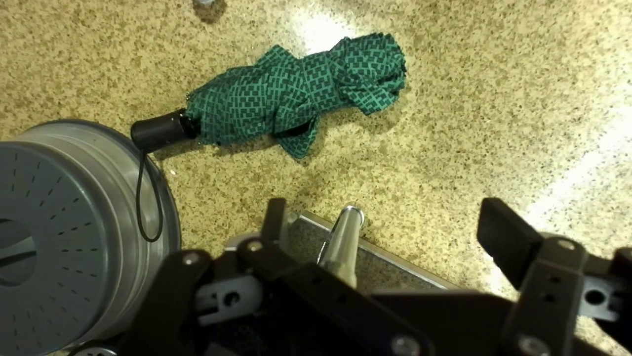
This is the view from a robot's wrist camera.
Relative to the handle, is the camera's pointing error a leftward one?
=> No
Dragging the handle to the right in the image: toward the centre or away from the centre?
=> Toward the centre
